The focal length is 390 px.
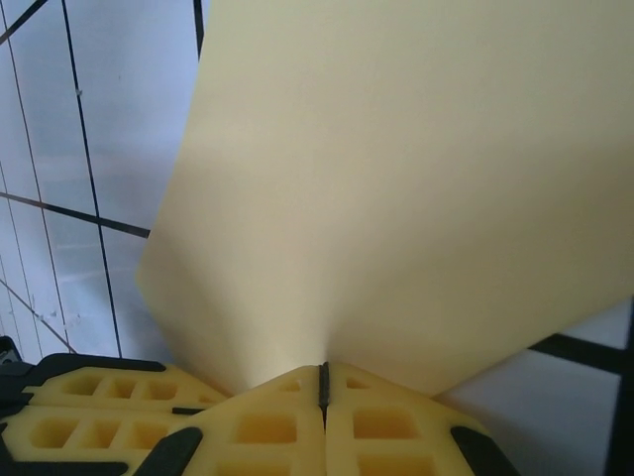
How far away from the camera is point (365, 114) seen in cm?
7.5

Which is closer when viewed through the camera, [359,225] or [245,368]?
[359,225]

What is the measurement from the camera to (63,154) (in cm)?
20.1

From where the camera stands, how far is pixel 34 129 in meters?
0.228

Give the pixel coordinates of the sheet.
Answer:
(416, 178)

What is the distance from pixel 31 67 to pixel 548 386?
26.9 centimetres

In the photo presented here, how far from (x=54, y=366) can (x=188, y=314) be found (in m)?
0.045

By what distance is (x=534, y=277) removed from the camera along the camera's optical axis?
0.060 meters

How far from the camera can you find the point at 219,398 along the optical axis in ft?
0.418

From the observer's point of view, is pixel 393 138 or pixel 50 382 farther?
pixel 50 382

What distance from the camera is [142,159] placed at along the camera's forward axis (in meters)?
0.142

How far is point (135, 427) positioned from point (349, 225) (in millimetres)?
85

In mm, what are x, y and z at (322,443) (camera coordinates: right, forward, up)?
(1, 58, -30)

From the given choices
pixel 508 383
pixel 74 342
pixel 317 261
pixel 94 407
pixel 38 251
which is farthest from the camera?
pixel 38 251

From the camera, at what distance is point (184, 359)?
150mm

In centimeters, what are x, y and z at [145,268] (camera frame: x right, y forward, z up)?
(-6.9, 15.8, -1.1)

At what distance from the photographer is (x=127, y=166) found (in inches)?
5.95

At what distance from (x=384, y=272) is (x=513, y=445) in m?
0.038
